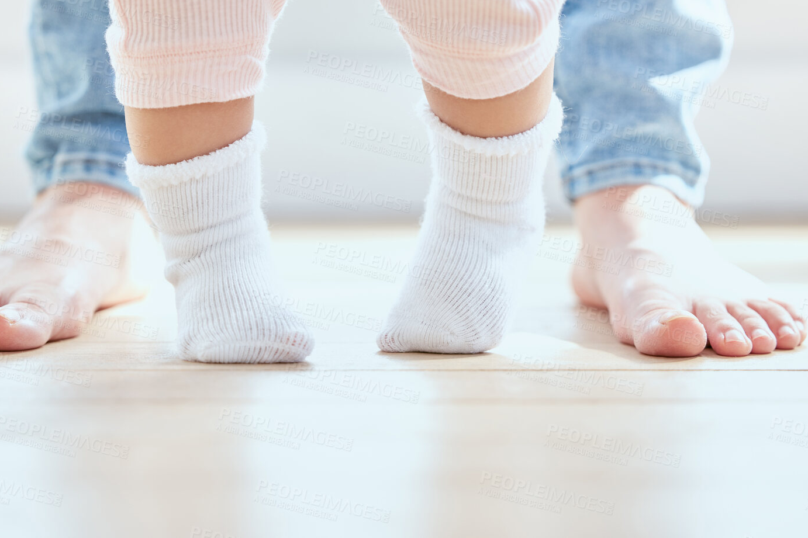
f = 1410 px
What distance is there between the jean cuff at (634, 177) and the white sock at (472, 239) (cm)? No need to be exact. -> 13
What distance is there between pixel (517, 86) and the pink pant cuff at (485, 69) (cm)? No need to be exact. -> 2
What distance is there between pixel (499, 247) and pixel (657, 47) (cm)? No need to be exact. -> 17
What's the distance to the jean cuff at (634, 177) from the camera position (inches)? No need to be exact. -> 29
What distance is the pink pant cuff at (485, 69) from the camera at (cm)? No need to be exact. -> 61
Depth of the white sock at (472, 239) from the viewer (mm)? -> 662
